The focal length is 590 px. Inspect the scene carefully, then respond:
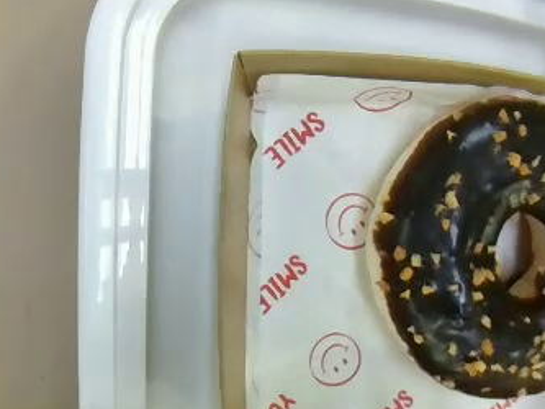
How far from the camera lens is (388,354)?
18.8 cm

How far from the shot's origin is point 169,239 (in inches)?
6.68

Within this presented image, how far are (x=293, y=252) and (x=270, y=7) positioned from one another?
0.242 feet

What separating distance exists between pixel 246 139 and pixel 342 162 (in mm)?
32

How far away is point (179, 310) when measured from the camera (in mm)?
173

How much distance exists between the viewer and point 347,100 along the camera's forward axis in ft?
0.590

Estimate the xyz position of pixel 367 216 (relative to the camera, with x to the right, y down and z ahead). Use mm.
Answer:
(30, 4, 184)

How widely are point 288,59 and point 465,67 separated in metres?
0.052

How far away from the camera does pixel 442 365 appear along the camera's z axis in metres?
0.162

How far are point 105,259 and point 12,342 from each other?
5.2cm

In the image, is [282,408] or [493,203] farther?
[282,408]

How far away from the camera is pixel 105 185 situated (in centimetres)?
15.4

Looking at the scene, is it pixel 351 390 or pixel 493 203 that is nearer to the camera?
pixel 493 203

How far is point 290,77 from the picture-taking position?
0.172 meters

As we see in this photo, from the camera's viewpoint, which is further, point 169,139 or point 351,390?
point 351,390

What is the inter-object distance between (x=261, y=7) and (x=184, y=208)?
63 mm

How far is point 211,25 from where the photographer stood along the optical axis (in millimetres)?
164

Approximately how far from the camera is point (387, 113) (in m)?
0.183

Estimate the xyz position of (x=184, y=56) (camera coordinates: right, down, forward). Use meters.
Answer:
(-0.024, -0.042, 0.163)

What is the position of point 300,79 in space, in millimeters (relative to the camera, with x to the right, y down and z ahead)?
(8, -37, 173)

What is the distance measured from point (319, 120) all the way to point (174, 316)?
0.074 meters
